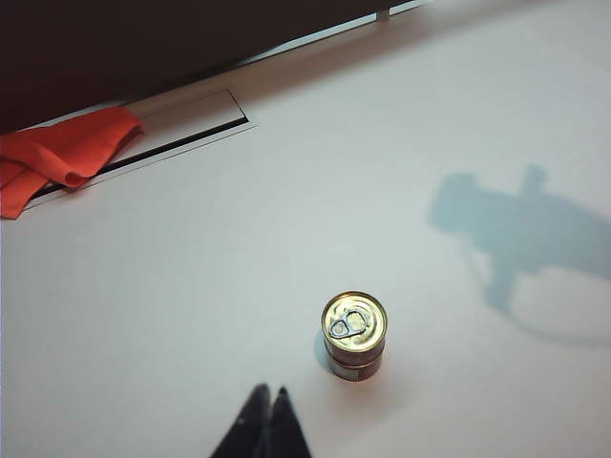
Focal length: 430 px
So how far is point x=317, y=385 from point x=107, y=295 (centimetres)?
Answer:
25.2 cm
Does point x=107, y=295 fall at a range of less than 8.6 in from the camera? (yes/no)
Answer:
no
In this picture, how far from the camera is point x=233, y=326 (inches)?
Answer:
17.4 in
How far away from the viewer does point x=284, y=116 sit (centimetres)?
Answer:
64.5 cm
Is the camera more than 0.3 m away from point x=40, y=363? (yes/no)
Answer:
yes
